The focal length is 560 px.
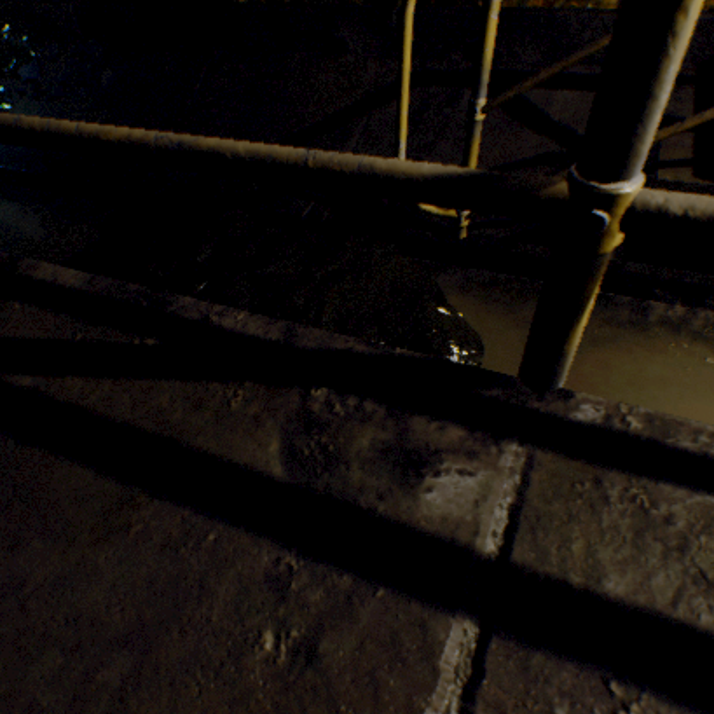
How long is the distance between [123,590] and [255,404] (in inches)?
11.6

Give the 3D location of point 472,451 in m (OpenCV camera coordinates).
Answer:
(0.14, 0.12, 0.71)

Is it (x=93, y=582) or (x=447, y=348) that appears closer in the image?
(x=93, y=582)

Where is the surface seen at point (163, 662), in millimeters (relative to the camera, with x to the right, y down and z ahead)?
(-191, 301, 512)

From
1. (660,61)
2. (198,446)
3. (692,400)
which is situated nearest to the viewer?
(660,61)

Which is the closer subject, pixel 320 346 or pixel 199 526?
pixel 199 526

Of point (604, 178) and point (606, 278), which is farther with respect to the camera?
point (606, 278)

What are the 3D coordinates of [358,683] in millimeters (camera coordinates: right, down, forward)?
(-1, 306, 506)

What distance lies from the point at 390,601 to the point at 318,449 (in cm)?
21

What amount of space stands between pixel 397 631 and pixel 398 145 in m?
2.31

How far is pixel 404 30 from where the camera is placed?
2.23 metres

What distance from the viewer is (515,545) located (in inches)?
24.2

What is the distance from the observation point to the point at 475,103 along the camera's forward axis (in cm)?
230

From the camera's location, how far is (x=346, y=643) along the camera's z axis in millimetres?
532

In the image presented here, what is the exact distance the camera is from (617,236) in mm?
630

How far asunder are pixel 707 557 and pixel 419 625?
1.01ft

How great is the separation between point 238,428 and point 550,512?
39 cm

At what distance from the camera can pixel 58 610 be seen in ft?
1.79

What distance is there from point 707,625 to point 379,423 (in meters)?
0.39

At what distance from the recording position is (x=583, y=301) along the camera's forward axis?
683 mm

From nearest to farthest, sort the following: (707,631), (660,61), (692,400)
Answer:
(660,61)
(707,631)
(692,400)

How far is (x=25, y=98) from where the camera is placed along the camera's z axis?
4104mm

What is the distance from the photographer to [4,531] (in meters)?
0.61
